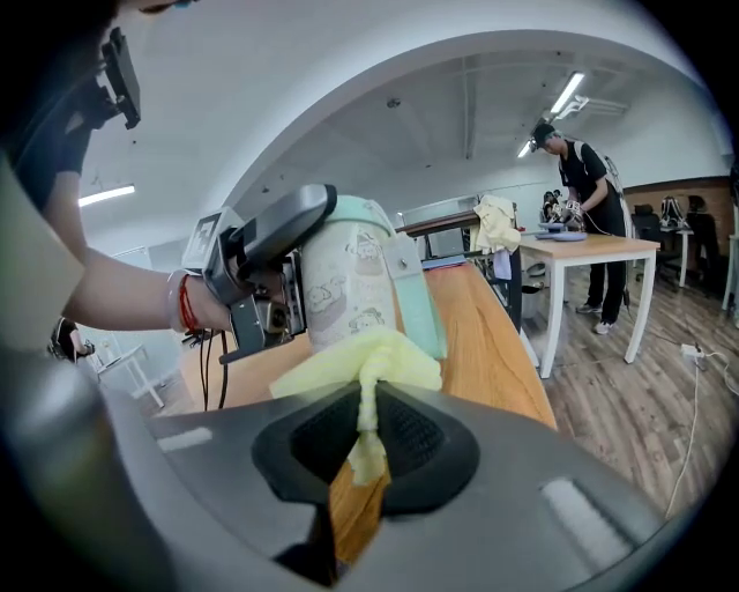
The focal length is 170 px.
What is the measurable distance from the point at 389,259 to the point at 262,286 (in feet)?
0.389

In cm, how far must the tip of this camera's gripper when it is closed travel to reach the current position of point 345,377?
0.9

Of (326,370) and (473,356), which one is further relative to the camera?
(473,356)

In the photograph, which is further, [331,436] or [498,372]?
[498,372]

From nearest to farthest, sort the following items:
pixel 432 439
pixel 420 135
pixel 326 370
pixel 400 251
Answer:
pixel 432 439 → pixel 326 370 → pixel 400 251 → pixel 420 135

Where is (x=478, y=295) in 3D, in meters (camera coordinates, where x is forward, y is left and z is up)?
(0.362, -0.248, 0.001)

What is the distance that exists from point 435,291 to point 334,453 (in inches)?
17.85

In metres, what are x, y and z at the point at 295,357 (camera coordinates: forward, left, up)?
(0.313, 0.146, -0.121)

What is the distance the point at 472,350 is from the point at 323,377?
189mm

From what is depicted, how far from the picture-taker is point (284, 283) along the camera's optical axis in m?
0.161

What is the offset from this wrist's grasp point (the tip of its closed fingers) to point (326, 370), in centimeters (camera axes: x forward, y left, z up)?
(0.1, 2.2, 0.4)

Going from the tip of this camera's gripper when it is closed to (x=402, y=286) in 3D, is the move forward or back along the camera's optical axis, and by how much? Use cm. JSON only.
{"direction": "forward", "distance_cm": 2.4}

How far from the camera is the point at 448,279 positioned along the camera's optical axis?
0.553 m

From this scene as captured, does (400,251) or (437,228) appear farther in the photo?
(437,228)

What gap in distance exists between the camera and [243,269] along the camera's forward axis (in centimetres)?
12.7

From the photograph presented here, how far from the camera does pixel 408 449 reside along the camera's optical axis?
0.223ft

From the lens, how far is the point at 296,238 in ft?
0.369

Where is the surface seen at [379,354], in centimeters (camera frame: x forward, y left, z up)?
(11.1, -0.6, -3.9)

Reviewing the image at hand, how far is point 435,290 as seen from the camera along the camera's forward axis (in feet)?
1.555

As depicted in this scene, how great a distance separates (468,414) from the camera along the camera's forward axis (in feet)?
0.193

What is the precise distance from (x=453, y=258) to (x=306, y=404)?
872 millimetres

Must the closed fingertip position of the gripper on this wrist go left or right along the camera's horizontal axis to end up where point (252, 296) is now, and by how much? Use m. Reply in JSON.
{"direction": "left", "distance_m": 0.094}

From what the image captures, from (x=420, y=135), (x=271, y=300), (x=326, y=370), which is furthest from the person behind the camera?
(x=420, y=135)

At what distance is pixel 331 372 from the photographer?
4.22 inches

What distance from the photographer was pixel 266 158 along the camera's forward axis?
1.337 meters

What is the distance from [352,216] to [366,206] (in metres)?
0.017

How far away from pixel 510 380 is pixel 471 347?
0.074 m
